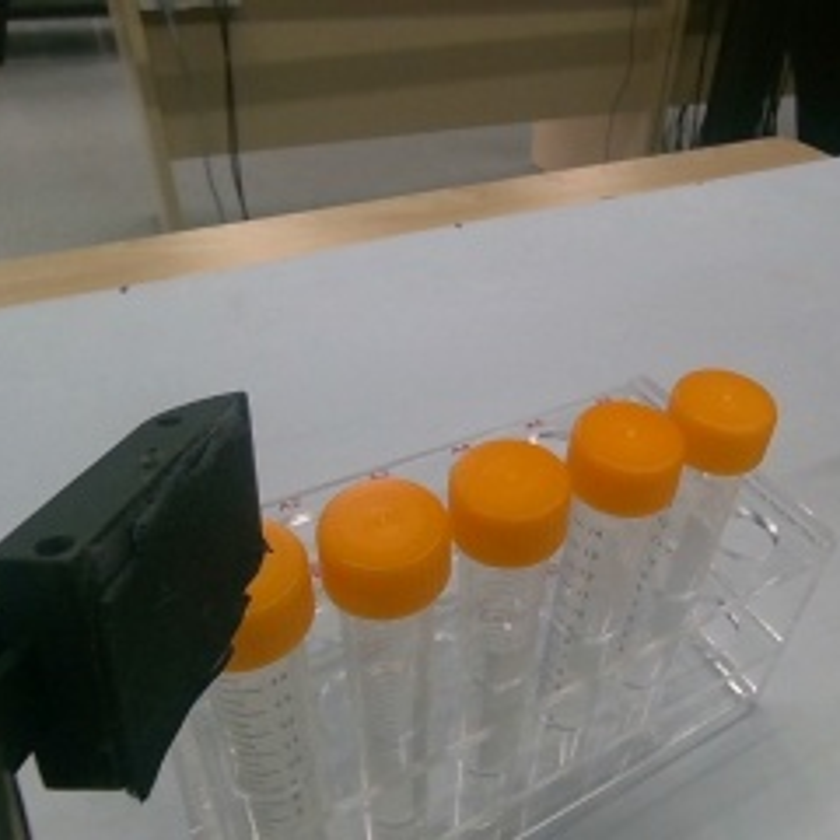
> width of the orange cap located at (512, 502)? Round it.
0.02 metres wide.
